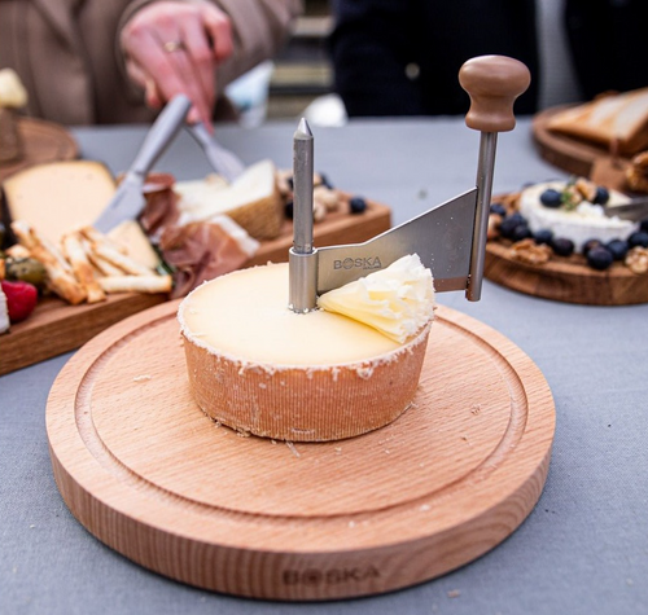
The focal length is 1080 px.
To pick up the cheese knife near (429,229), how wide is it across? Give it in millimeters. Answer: 108mm.
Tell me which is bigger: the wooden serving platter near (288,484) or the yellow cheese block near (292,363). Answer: The wooden serving platter.
